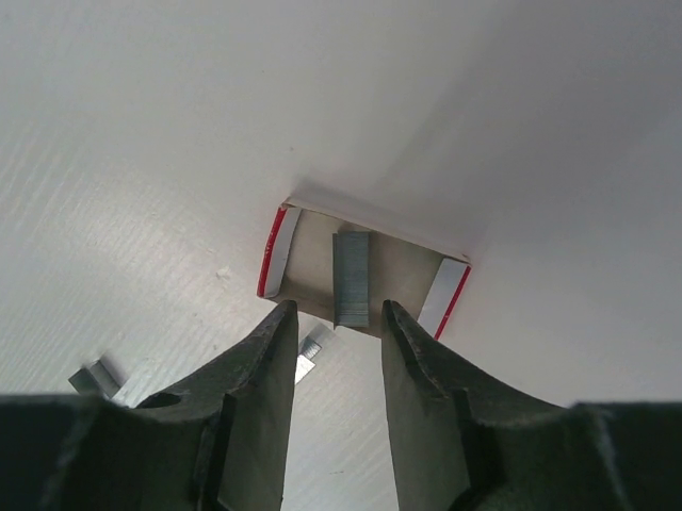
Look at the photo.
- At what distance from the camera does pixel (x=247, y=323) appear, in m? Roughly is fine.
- Around 0.18 m
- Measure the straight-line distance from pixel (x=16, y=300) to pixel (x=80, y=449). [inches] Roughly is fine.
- Around 8 in
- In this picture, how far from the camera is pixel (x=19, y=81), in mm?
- Around 165 mm
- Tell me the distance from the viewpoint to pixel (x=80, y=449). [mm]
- Around 31 mm
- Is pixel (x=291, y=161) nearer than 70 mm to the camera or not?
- No
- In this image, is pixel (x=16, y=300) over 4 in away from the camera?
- Yes
